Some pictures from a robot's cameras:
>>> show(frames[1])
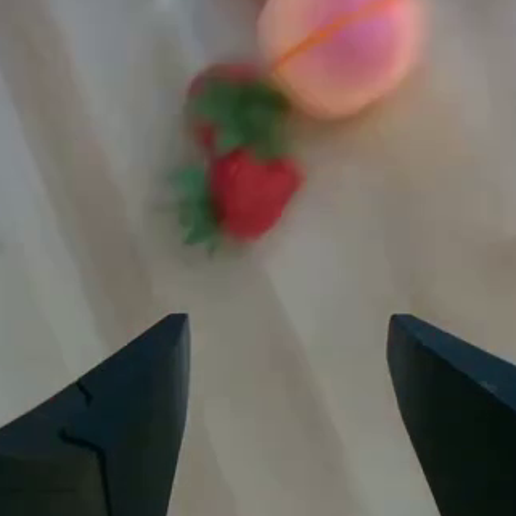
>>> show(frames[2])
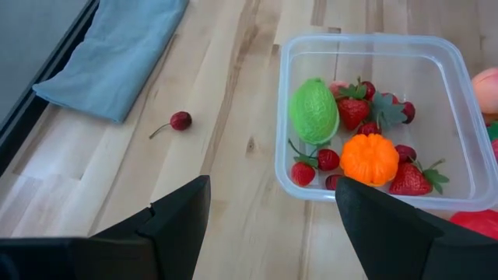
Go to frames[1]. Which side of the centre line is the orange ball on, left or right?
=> right
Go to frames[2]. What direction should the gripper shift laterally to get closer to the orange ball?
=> right
